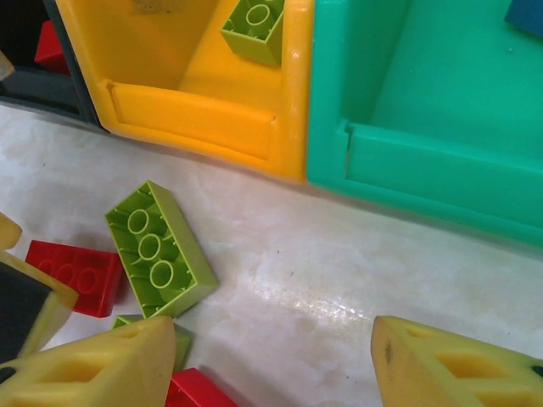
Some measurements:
**If this photo were flipped top-to-bottom, on which side of centre would the red brick near (76, 275) be: right or left?**
left

**What sign is the black bin near (42, 85)'s horizontal offset from centre if rightward counts as positive, negative or positive?**
negative

**As seen from the camera, a string stretched from the lime brick near (157, 250) to the gripper would run in which direction, right or left?**
right

**Pushing the black bin near (42, 85) from its right side in the image, would it travel toward the middle or the edge of the photo?**
the edge

